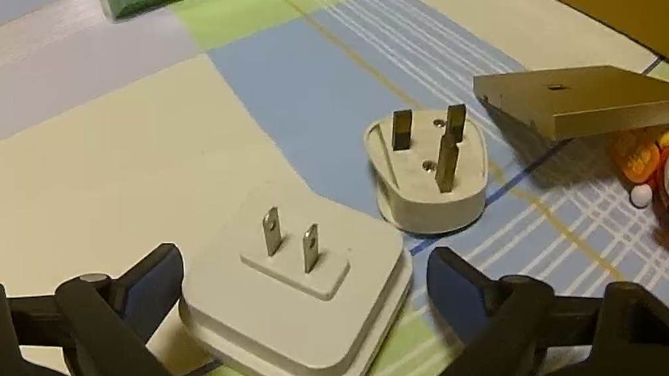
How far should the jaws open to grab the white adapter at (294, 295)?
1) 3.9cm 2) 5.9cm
2

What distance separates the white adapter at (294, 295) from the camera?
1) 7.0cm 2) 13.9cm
2

